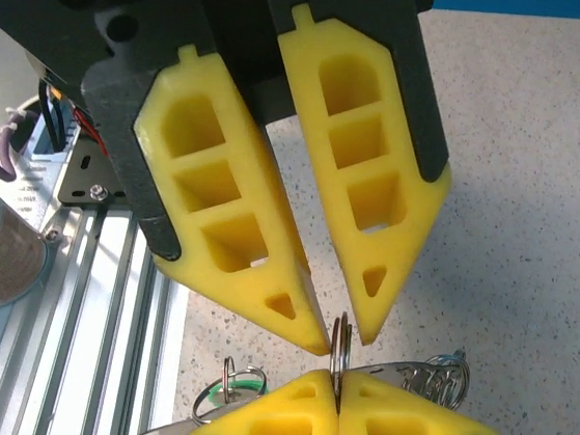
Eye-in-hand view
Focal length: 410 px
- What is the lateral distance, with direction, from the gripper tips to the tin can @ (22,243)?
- 8.9 in left.
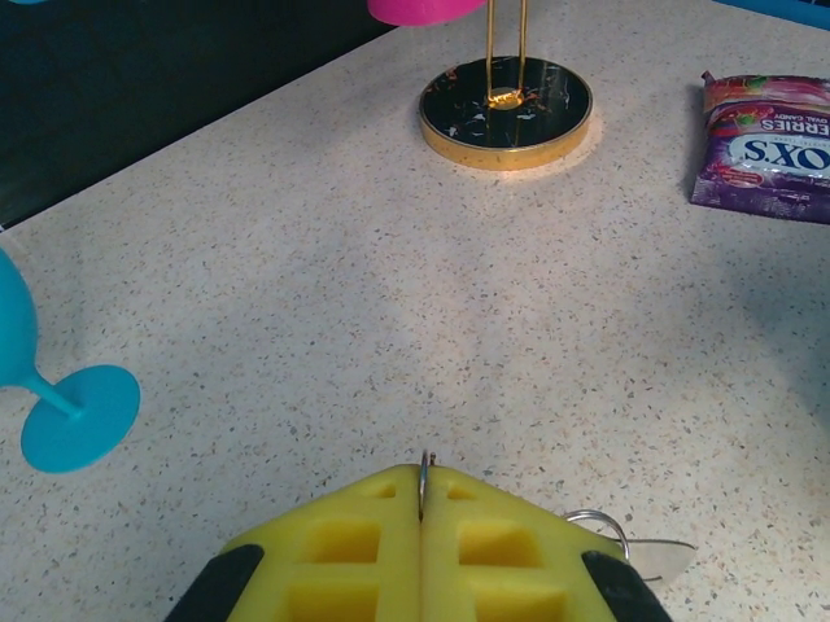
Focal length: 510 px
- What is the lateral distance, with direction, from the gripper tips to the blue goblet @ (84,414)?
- 8.5 in left.
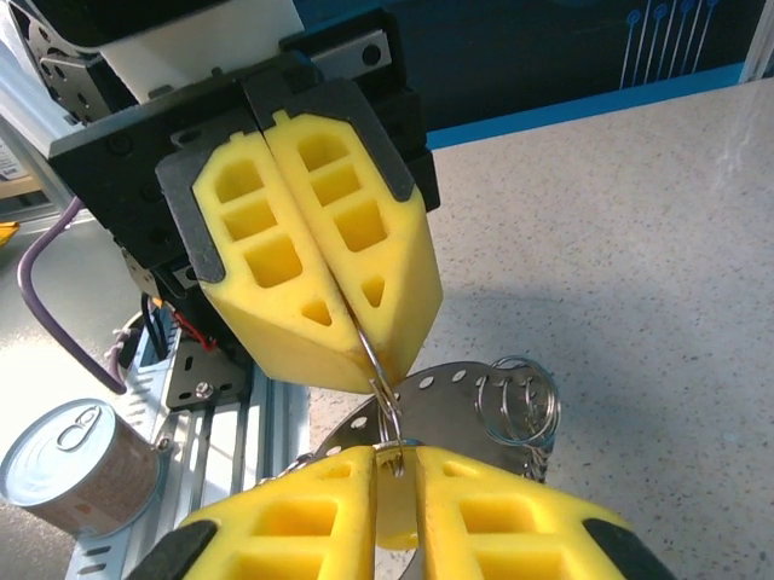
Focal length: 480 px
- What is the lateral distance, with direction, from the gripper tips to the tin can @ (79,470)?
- 7.6 in left.
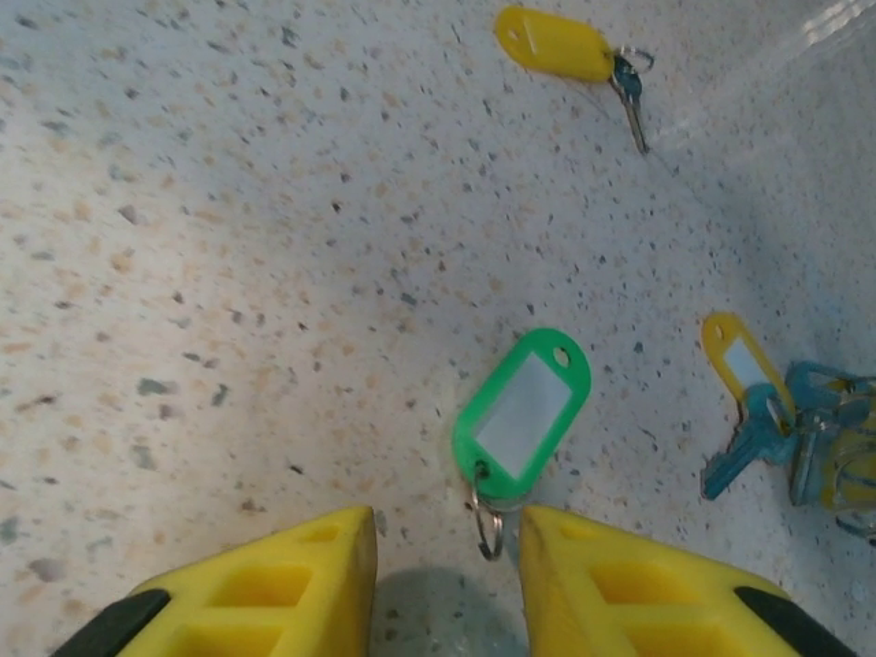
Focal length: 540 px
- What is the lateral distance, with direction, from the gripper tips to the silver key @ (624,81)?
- 2.5 in right.
